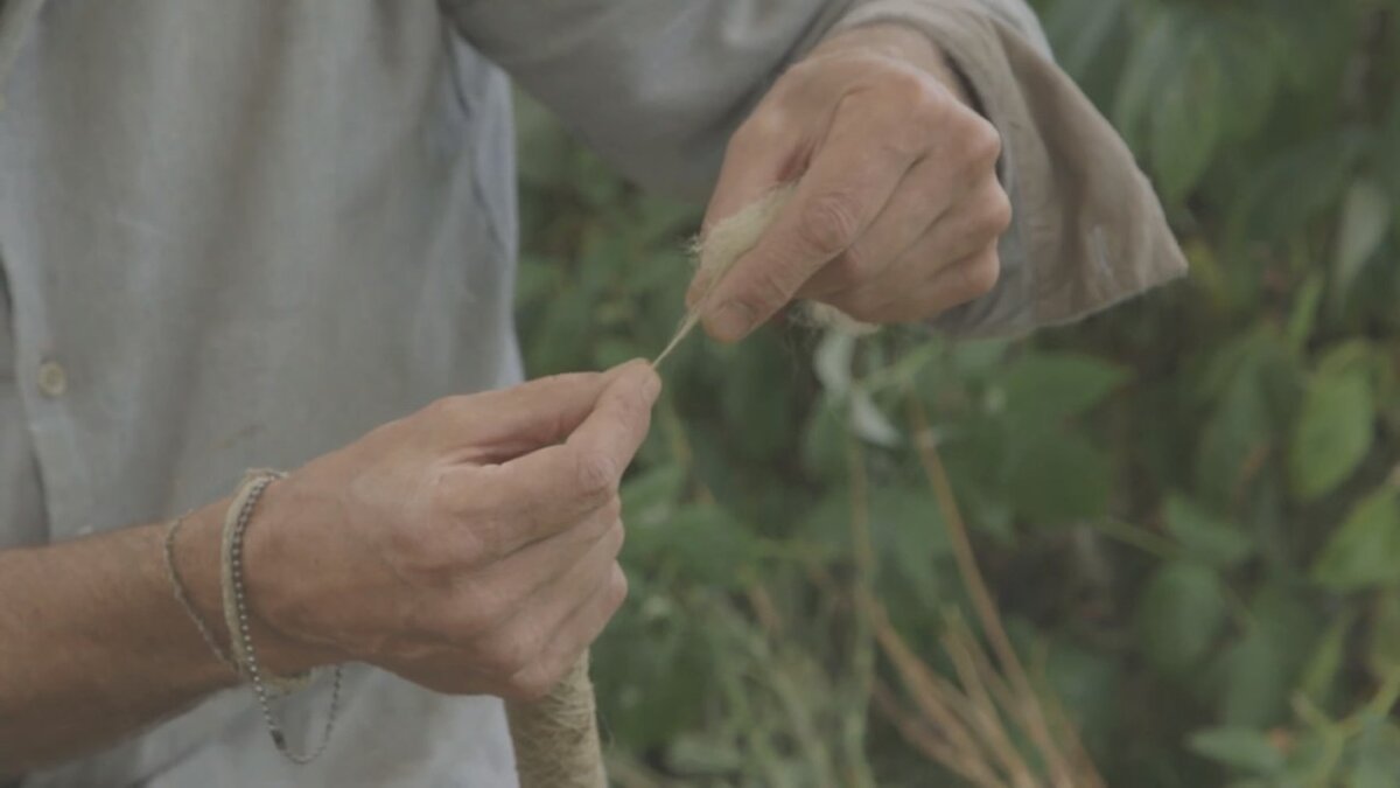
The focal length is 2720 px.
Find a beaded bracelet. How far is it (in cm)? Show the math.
Pixel: (244, 629)
Edges: (244, 479), (296, 761)
Span in the image = sqrt((296 - 244)**2 + (761 - 479)**2) = 287 px
Physical span ~ 10.0 cm
Distance from the camera = focal length * physical span / span in the image = 2720 * 10.0 / 287 = 94.8 cm
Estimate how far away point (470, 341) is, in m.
1.161
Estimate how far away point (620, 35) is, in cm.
111.3
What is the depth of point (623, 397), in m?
0.907
